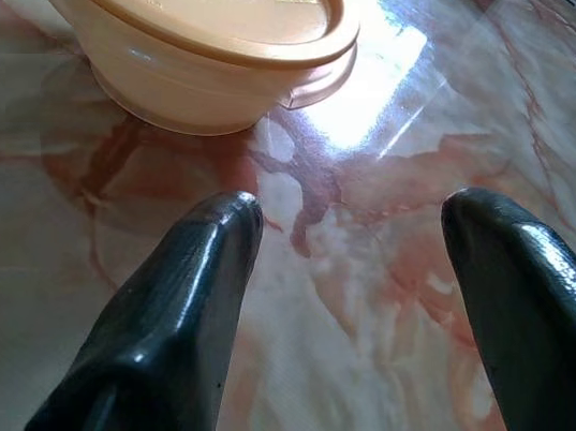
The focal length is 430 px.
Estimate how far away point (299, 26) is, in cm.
16.8
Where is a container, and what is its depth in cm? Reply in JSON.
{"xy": [230, 45], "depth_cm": 12.7}
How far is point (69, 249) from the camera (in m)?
0.129
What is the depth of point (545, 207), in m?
0.263
